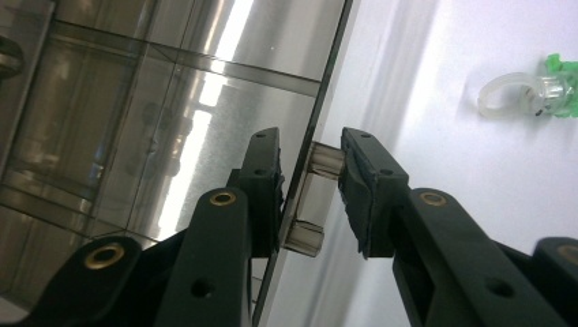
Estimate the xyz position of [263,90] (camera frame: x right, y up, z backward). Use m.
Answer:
(-0.012, 0.036, -0.144)

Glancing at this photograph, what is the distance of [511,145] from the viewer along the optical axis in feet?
0.404

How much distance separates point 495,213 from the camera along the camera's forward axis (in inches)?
4.83

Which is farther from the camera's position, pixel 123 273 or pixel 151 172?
pixel 151 172

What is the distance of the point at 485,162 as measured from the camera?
125 millimetres

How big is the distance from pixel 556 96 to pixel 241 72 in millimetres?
131

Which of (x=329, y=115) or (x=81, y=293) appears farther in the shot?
(x=329, y=115)

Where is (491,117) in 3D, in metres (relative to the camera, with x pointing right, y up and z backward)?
(0.087, 0.020, -0.126)

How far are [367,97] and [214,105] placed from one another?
75mm

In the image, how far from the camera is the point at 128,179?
0.160 meters

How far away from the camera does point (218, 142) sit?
148 mm

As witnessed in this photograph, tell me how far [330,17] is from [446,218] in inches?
4.52

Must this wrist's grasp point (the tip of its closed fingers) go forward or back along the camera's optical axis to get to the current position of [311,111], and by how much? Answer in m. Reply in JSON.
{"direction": "forward", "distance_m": 0.028}

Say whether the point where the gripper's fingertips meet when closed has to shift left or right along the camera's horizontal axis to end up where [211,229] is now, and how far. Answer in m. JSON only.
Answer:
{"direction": "left", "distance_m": 0.027}

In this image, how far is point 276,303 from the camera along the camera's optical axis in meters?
0.139

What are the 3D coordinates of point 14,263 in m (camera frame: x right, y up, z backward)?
(-0.163, -0.059, -0.174)

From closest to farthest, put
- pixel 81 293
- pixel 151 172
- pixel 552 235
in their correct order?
pixel 81 293 < pixel 552 235 < pixel 151 172

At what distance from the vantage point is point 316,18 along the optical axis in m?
0.145

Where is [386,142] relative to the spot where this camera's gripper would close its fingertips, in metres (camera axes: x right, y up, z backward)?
(0.034, 0.012, -0.022)

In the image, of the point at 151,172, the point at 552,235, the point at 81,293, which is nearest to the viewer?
the point at 81,293

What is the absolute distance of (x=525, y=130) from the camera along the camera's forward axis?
12.3cm

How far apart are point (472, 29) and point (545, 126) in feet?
0.168

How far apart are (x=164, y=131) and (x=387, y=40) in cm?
12.0

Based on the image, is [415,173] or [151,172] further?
[151,172]

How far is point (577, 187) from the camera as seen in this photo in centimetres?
11.7

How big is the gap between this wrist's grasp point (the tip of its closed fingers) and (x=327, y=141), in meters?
0.026

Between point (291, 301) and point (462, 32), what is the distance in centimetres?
14.5
